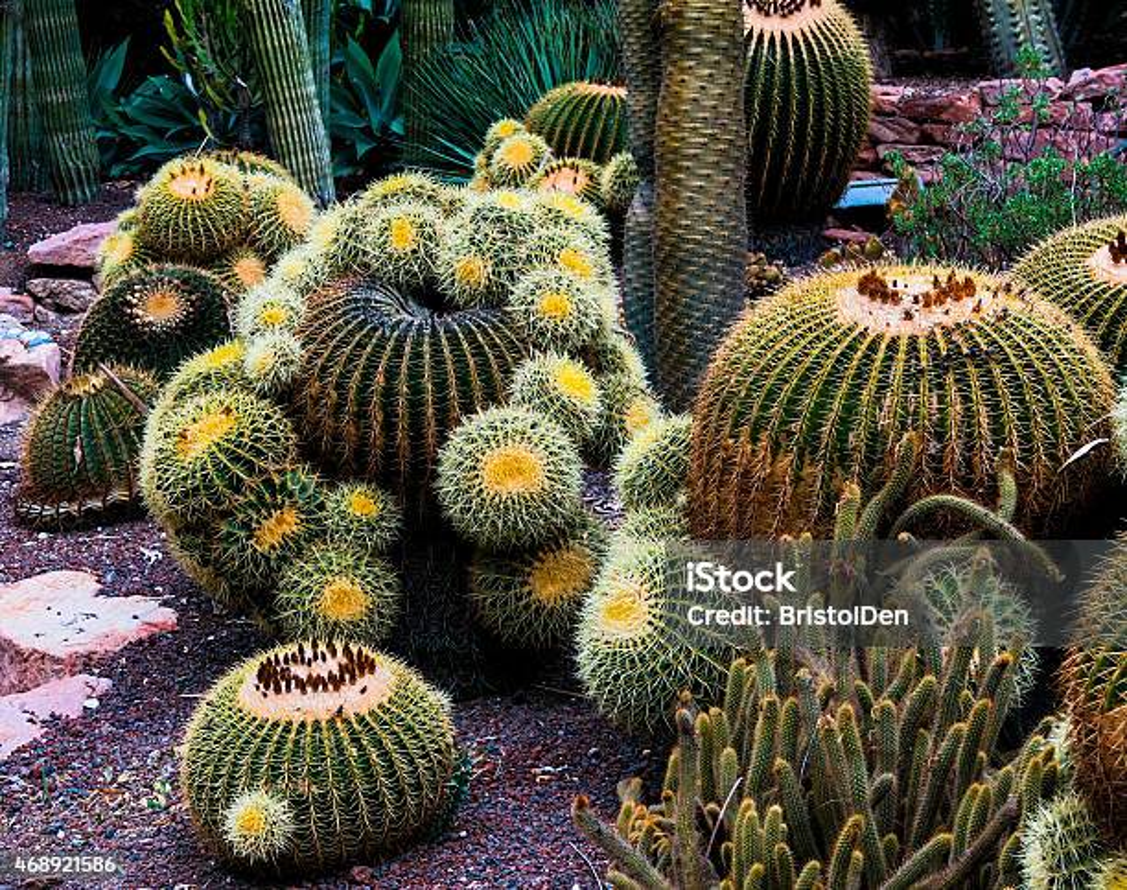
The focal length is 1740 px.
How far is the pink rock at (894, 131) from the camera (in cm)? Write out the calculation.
Edge pixels: (868, 128), (920, 133)
Physical span: about 30.4 cm
Span in the image = sqrt((920 - 868)^2 + (133 - 128)^2) = 52 px
Depth = focal length * physical span / span in the image = 1740 * 30.4 / 52 = 1017.2 cm
